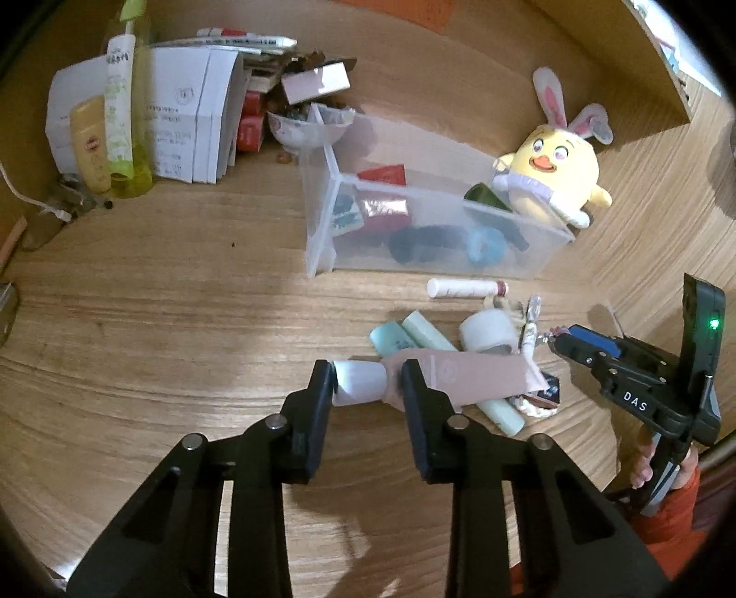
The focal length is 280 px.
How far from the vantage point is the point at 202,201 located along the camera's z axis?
212 millimetres

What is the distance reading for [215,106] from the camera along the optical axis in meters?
0.169

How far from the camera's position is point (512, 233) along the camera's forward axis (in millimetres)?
211

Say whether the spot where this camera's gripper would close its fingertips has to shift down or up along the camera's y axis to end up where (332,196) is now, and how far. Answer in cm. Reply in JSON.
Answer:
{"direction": "up", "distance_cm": 9.0}

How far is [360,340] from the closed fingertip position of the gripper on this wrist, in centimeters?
4.6

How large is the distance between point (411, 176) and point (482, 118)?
20.4cm

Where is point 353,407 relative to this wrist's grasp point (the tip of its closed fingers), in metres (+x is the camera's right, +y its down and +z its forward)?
(-0.007, 0.025, 0.015)

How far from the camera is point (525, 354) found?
0.565 feet

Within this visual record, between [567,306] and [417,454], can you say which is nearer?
[417,454]

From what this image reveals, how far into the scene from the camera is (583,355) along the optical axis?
0.179 m

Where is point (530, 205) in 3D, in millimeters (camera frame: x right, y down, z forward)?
(197, -111, 288)

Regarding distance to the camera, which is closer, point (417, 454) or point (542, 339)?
point (417, 454)

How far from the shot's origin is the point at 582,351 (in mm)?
181

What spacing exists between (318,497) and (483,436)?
90mm

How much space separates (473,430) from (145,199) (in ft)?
0.980

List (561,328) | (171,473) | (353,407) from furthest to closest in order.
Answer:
(561,328)
(353,407)
(171,473)

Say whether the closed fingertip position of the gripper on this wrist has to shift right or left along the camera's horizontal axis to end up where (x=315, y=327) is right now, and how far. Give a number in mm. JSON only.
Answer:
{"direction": "left", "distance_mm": 32}

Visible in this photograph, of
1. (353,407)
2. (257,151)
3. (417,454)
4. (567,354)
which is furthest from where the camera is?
(257,151)

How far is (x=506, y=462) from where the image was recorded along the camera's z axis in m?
0.063

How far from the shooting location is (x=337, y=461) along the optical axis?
0.408ft

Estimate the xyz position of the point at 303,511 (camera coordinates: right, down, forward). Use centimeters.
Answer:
(-3.0, 10.1, 10.3)

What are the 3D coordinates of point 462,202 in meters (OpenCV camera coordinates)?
(0.062, -0.063, 0.173)

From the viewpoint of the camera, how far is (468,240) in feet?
0.684

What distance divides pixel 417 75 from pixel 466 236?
28.9 centimetres

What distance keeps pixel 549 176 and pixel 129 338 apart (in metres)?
0.505

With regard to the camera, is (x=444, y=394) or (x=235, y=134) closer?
(x=444, y=394)

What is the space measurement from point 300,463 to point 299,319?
11.4 centimetres
